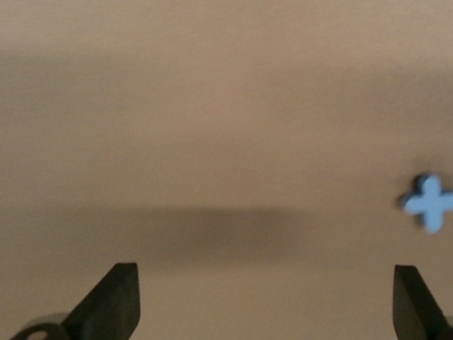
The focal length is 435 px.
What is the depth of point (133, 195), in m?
0.21
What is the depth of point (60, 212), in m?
0.21
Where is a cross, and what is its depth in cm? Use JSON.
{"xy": [429, 204], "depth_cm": 22.1}
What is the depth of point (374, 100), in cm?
21.6
